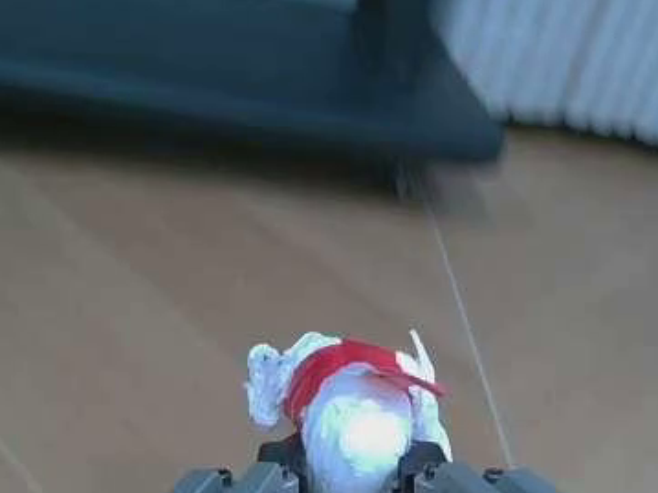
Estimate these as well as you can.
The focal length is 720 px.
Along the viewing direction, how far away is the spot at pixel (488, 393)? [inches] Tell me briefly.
The spot at pixel (488, 393) has a depth from the camera of 18.6 in.

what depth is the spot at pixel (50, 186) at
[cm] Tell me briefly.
Looking through the camera, the spot at pixel (50, 186) is about 58.8 cm away.

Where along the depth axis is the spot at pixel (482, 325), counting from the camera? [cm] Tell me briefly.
The distance between the lens and the spot at pixel (482, 325) is 54.2 cm.

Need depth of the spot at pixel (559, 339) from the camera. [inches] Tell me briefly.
Measured from the camera, the spot at pixel (559, 339) is 21.5 in away.

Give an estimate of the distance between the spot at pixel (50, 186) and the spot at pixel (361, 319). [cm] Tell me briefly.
From the spot at pixel (50, 186) to the spot at pixel (361, 319) it is 28.2 cm.

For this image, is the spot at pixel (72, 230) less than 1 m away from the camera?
Yes.

